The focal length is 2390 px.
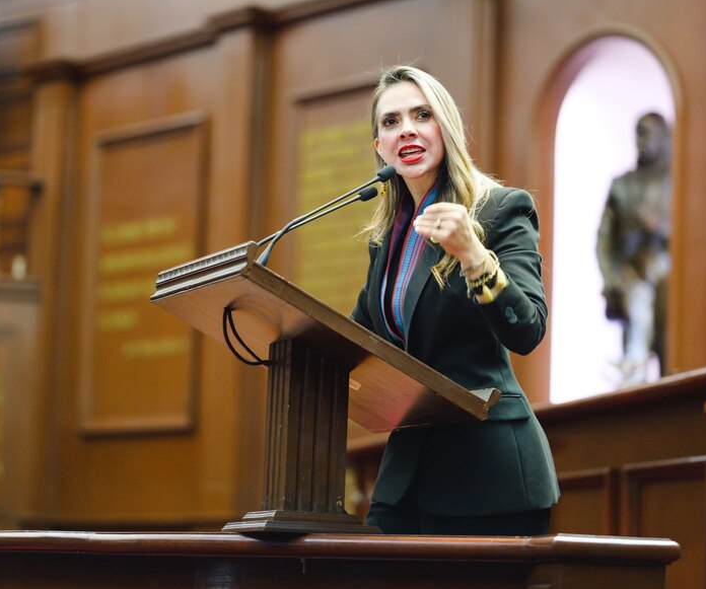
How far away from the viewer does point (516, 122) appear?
1098cm

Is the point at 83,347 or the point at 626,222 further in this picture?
the point at 83,347

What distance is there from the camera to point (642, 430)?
230 inches

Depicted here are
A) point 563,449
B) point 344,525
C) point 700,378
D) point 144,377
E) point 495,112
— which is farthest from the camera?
point 144,377

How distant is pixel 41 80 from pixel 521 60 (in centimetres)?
407

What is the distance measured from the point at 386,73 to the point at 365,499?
446cm

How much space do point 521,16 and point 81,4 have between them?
3.82 metres

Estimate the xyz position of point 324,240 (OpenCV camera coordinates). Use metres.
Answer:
(-0.15, -0.27, 12.01)

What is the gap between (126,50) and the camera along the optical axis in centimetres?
1361

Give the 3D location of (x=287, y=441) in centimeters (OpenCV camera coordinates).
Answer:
(-10, 22, 361)

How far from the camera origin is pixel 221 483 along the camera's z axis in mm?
12126

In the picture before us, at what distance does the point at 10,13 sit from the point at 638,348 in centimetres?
508

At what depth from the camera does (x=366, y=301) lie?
13.8ft

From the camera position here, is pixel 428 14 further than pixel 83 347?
No

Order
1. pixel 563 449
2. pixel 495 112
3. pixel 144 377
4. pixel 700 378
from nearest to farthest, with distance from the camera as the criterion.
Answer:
pixel 700 378 < pixel 563 449 < pixel 495 112 < pixel 144 377

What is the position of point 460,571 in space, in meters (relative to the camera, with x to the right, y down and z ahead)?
(0.15, 0.39, 3.36)

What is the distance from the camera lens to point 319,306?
3.42 metres

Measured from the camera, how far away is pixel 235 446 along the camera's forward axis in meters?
12.1

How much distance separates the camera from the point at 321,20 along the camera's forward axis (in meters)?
12.4

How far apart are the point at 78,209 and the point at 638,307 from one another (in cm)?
401

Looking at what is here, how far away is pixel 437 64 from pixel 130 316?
2871 mm

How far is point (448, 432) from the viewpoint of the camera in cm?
382

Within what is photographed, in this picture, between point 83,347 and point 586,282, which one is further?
point 83,347
